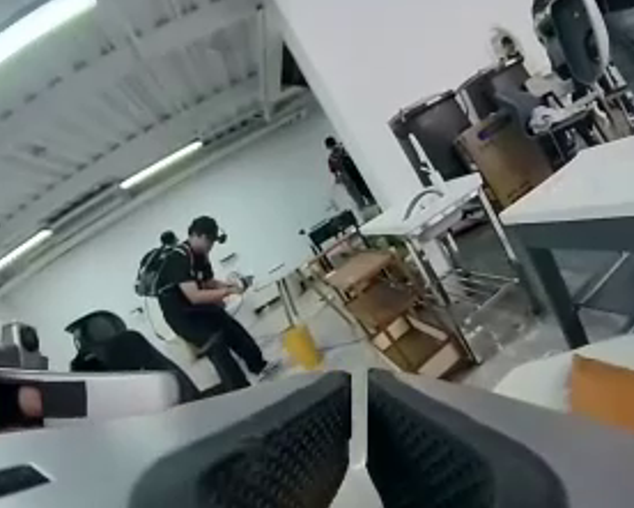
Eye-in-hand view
So how far away from us is point x=161, y=155 in this picture? I need it in m.
About 4.2m.
closer one? point x=308, y=350 / point x=517, y=104
Point x=517, y=104.
What's the distance from my viewpoint to point x=120, y=136? I need it in m.
About 3.7m.
What distance separates point x=625, y=111 from the camera? I need it in m.
About 2.0m.
What depth does the camera see point x=260, y=231 at? I need it in m.
About 4.7m.
